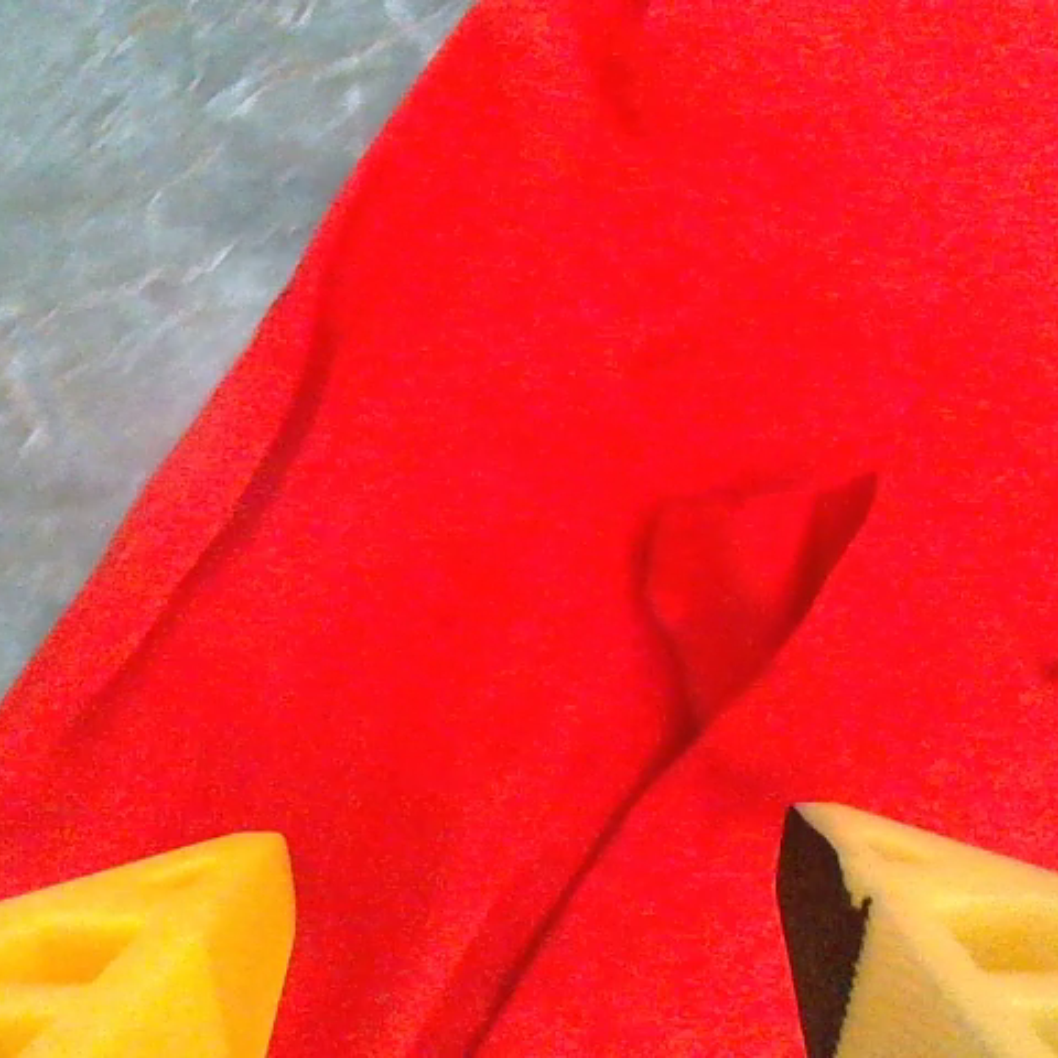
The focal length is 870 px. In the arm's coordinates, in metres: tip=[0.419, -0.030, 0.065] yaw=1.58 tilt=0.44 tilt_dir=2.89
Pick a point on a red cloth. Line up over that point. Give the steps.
Red cloth: pixel (721, 435)
Going straight down, the gripper lands at: (503, 741)
Gap right in the image ≈ 0.035 m
Gap up in the image ≈ 0.048 m
Image right, in the arm's axes = (cos(yaw), sin(yaw)) = (cos(1.58), sin(1.58)) = (-0.009, 1.000)
Image up, in the arm's axes = (-sin(yaw), cos(yaw)) = (-1.000, -0.009)
Move = gap right × image right + gap up × image up = 0.035 × (-0.009, 1.000) + 0.048 × (-1.000, -0.009) = (-0.048, 0.035) m
Target = tip + move = (0.419, -0.030) + (-0.048, 0.035) = (0.371, 0.005) m
Distance to move = √((-0.048)² + 0.035²) = 0.059 m
Lined up before the move (within 0.02 m)? 0.059 ≥ 0.02, so no
